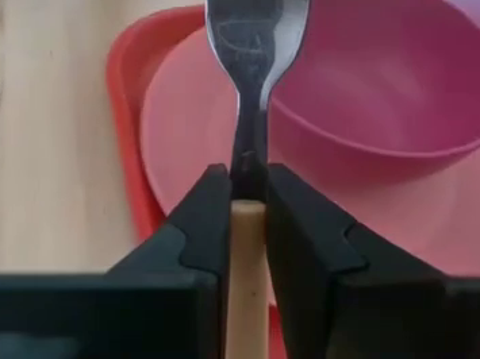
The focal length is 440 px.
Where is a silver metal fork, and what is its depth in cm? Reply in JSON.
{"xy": [256, 12], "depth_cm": 10.5}
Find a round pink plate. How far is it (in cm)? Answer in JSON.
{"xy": [460, 215], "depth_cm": 26.0}
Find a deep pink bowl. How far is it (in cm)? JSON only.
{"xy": [394, 95], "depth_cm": 28.7}
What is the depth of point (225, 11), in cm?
10.6
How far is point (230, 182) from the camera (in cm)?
9.4
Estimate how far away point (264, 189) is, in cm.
9.6
